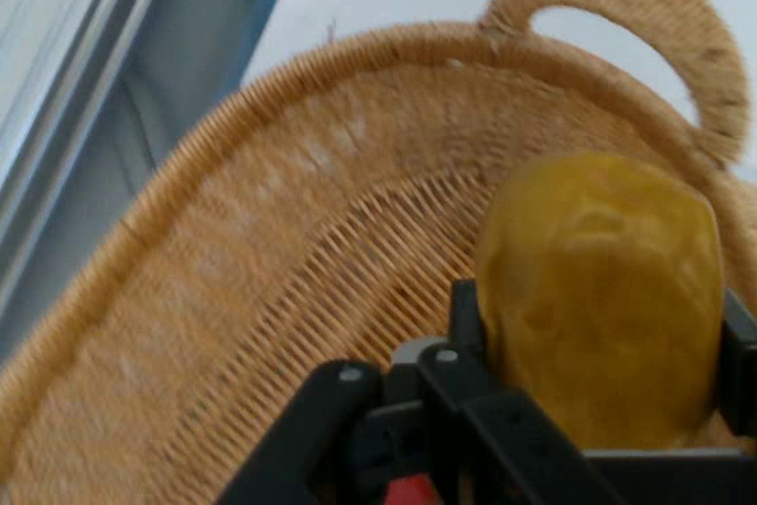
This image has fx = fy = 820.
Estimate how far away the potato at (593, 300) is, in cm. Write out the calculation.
Physical span ≈ 4.5 cm
Endpoints: (478, 300), (722, 300)
Span in pixels = 722 − 478 = 244 px
Distance from the camera = focal length × physical span / span in pixels = 820 × 4.5 / 244 = 15.1 cm
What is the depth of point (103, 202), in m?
0.707
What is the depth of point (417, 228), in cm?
37.8
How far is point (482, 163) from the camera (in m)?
0.372
